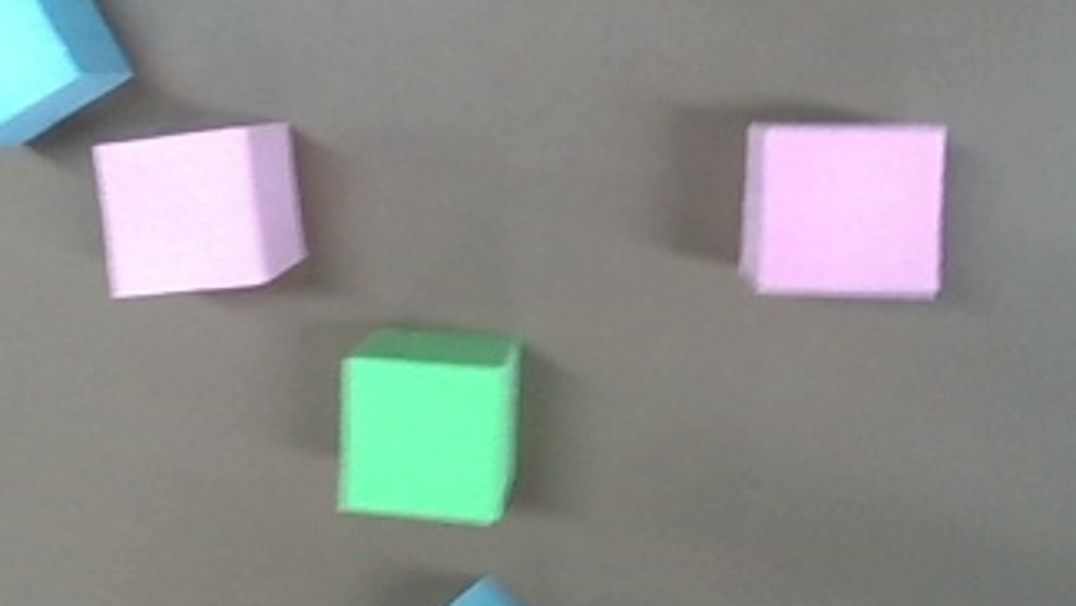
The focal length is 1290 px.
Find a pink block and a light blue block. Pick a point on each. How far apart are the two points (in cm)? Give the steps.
Pink block: at (203, 216), depth ≈ 49.1 cm
Light blue block: at (4, 48), depth ≈ 49.8 cm
Difference across the image ≈ 10.2 cm
Depth difference = 49.8 − 49.1 = 0.7 cm
Total distance = √(difference across the image² + depth difference²) = √(10.2² + 0.7²) = 10.2 cm
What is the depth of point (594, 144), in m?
0.527
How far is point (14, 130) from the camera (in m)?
0.527
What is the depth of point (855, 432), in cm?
52.4
